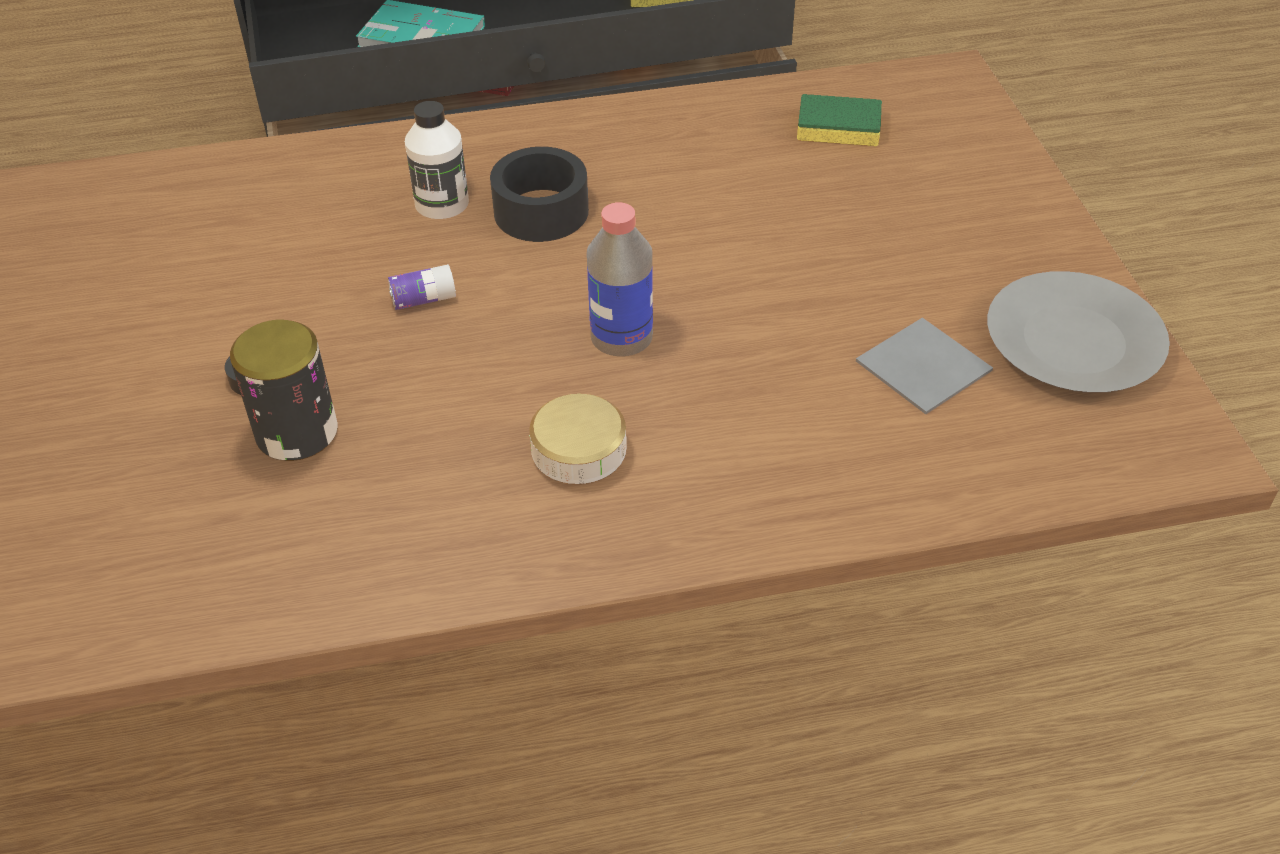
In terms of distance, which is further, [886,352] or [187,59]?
[187,59]

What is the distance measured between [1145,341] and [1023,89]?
1.55m

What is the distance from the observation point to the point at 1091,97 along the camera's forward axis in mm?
2713

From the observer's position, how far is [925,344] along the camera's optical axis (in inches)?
52.45

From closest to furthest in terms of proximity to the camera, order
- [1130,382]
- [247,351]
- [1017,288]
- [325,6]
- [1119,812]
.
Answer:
[247,351], [1130,382], [1017,288], [1119,812], [325,6]

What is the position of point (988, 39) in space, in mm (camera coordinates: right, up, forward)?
(717, 797, 2860)

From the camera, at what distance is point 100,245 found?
1454 millimetres

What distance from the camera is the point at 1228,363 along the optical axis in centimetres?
220.2

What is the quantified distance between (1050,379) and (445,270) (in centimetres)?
58.7

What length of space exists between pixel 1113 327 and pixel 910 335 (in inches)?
7.78

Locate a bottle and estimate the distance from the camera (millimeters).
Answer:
(436, 163), 1427 millimeters

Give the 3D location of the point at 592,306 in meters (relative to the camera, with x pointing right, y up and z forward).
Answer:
(-0.045, 0.113, 1.304)

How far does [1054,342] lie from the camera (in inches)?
52.44

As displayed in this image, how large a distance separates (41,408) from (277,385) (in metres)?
0.28

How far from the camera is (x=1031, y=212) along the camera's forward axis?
58.09 inches

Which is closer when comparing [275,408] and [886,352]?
[275,408]

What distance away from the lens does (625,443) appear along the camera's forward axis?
4.030 ft

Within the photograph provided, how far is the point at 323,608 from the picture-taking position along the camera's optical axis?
44.55 inches
